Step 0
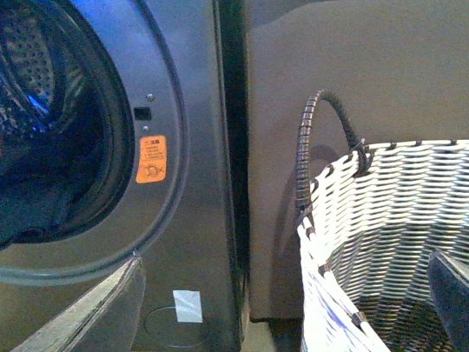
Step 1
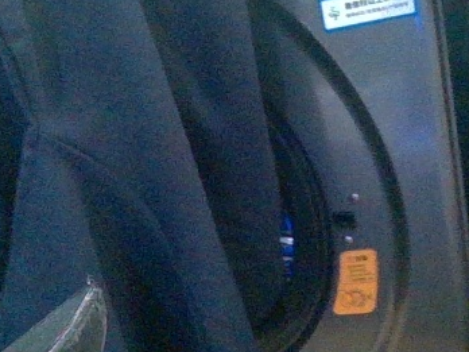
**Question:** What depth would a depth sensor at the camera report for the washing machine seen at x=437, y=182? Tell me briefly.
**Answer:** About 38.0 centimeters from the camera.

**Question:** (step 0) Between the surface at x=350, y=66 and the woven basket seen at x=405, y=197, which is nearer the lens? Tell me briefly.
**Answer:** Going with the surface at x=350, y=66.

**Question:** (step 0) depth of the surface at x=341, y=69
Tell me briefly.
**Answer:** Approximately 36.6 centimeters.

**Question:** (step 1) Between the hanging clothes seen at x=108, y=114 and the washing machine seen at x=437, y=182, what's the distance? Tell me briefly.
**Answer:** Approximately 23.3 centimeters.

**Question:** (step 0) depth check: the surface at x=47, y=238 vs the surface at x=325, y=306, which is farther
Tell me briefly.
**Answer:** The surface at x=47, y=238 is the farther one.

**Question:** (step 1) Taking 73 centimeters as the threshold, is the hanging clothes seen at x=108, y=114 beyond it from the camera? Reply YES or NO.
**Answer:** NO

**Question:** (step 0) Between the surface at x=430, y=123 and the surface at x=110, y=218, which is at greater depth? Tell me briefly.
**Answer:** The surface at x=110, y=218.

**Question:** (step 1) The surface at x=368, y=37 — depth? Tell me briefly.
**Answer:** I'd estimate 35.8 centimeters.

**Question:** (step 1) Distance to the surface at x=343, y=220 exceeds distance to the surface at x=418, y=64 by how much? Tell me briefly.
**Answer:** Something like 7.8 centimeters.

